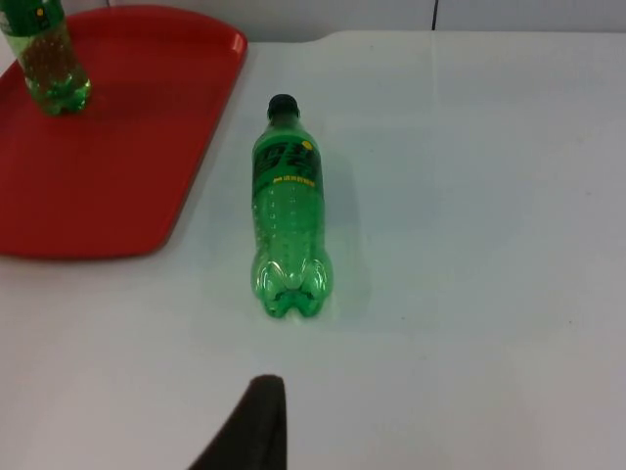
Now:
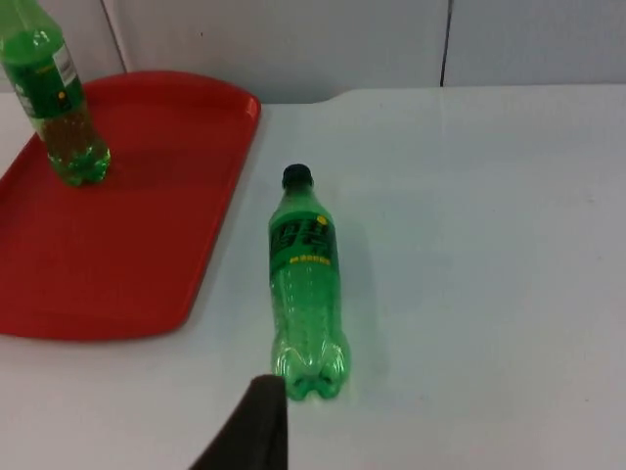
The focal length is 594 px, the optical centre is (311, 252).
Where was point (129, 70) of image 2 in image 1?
[113, 4]
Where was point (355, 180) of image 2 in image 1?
[342, 115]
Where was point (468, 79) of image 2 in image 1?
[458, 22]
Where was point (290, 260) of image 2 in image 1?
[274, 181]
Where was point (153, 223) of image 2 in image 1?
[133, 151]
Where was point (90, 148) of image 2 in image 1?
[70, 76]
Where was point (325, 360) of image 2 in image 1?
[306, 274]
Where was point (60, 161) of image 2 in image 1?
[38, 86]
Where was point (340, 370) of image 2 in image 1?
[322, 287]
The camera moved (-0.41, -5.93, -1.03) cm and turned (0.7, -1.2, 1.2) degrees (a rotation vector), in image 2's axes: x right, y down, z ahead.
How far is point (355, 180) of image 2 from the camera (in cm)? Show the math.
Match in image 1: (342, 115)
Lens distortion: small
With the camera's turn undone = (342, 115) rotated by (-0.7, 1.2, -1.2) degrees = (352, 122)
Shift in y = 122 - 180 = -58 px
Pixels from centre = 122 - 252 = -130 px
Depth = (focal length * move down - pixels from centre * move ahead) / shift = (594 * (-5.93) - (-130) * (-1.03)) / (-58) = (-3522.42 - 133.9) / (-58) = -3656.32 / (-58) = 63.0 cm
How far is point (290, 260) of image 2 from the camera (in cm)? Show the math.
Match in image 1: (274, 181)
Lens distortion: small
With the camera's turn undone = (274, 181) rotated by (-0.7, 1.2, -1.2) degrees = (285, 189)
Shift in y = 189 - 260 = -71 px
Pixels from centre = 189 - 252 = -63 px
Depth = (focal length * move down - pixels from centre * move ahead) / shift = (594 * (-5.93) - (-63) * (-1.03)) / (-71) = (-3522.42 - 64.89) / (-71) = -3587.31 / (-71) = 50.5 cm
